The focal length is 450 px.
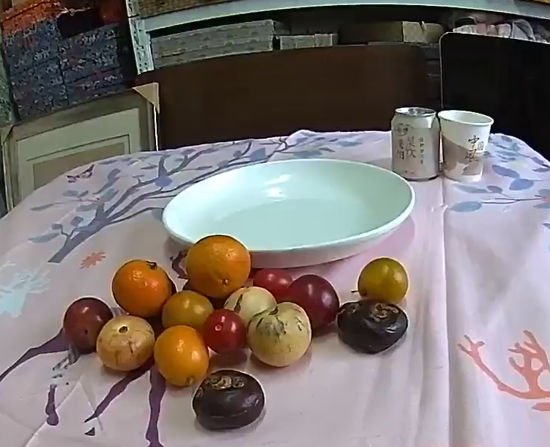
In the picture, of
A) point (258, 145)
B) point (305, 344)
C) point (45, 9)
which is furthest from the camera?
point (45, 9)

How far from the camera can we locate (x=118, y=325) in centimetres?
29.8

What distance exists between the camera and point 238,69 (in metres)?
1.35

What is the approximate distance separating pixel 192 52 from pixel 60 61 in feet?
1.76

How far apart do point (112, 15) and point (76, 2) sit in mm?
267

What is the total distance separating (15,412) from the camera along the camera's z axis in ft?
0.86

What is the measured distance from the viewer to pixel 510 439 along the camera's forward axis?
0.658ft

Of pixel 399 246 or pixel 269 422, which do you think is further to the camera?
pixel 399 246

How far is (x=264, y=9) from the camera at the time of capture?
1282 mm

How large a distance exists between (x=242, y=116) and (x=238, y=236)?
996 mm

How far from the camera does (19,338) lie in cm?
34.9

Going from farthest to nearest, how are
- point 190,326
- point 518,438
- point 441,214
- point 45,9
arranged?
point 45,9 → point 441,214 → point 190,326 → point 518,438

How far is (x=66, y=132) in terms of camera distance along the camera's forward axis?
143.5 cm

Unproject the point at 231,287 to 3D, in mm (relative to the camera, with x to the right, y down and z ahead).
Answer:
(-31, 46, 321)

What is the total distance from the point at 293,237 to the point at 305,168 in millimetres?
160

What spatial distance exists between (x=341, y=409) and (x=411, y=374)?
0.05 metres

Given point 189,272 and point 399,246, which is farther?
point 399,246

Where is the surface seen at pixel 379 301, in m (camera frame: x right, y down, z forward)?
(0.073, 0.053, 0.307)

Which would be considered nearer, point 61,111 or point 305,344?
point 305,344

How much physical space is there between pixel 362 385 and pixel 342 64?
3.898ft

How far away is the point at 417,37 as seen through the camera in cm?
128.6

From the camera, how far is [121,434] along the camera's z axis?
0.24 m

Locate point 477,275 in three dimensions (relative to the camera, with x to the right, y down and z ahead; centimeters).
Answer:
(17.0, 3.7, 35.1)
